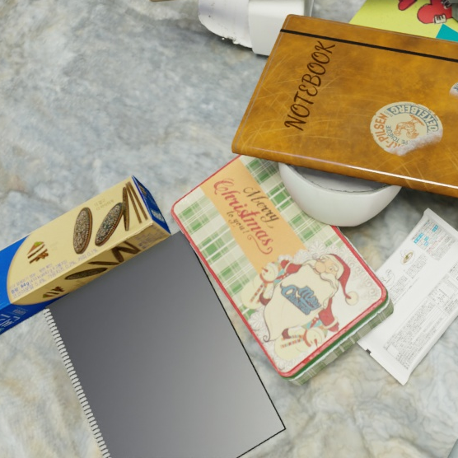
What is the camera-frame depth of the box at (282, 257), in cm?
67.0
